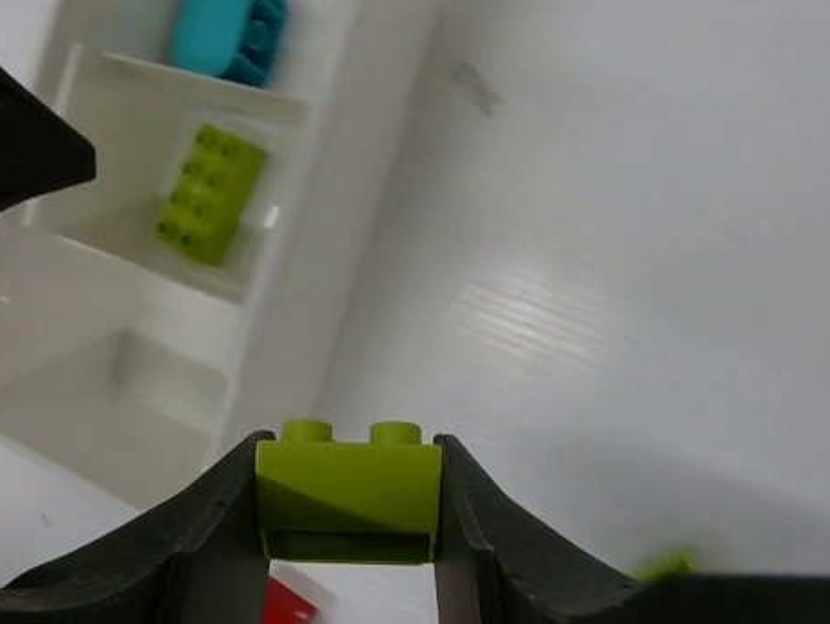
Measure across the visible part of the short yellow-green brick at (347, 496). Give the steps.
Real span: about 2.3 cm
Endpoints: (346, 563), (349, 443)
Span in the image = sqrt((349 - 346)^2 + (563 - 443)^2) = 120 px
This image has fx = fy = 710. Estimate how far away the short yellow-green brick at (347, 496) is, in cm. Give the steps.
Depth = focal length * real span / span in the image = 710 * 2.3 / 120 = 13.6 cm
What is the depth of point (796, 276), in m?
0.276
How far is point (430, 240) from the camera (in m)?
0.330
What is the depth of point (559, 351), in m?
0.308
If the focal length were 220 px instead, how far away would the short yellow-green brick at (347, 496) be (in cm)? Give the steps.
Depth = focal length * real span / span in the image = 220 * 2.3 / 120 = 4.2 cm
